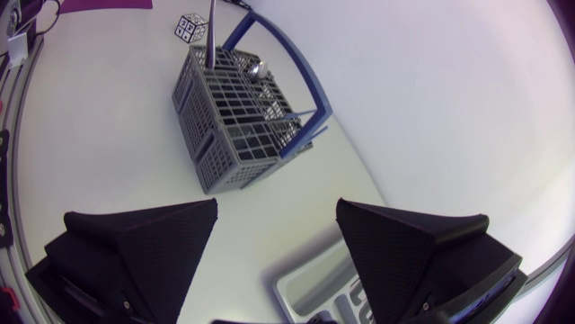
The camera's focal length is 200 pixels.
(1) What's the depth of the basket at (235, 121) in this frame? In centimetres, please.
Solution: The distance from the camera to the basket at (235, 121) is 24.6 centimetres.
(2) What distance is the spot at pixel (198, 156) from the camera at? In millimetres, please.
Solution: In camera coordinates, the spot at pixel (198, 156) has a depth of 287 millimetres.
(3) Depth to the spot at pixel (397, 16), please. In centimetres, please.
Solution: The spot at pixel (397, 16) appears at a camera distance of 49.5 centimetres.
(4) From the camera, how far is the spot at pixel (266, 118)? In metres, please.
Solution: Relative to the camera, the spot at pixel (266, 118) sits at a depth of 0.286 metres.
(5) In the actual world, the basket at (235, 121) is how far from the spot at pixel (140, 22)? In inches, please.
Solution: As the crow flies, the basket at (235, 121) to the spot at pixel (140, 22) is 18.4 inches.
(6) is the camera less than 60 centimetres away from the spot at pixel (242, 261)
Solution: Yes
